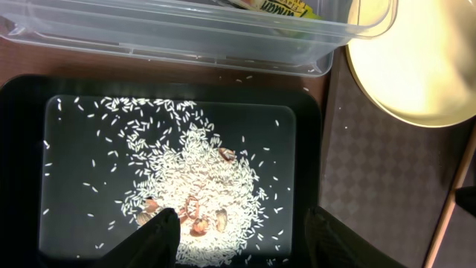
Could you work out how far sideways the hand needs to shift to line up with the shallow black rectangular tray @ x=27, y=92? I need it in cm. 18.3 cm to the left
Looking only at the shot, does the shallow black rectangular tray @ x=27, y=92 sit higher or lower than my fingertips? Higher
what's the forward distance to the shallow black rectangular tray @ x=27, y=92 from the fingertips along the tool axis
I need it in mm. Approximately 129 mm
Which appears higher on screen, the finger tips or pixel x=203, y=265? The finger tips
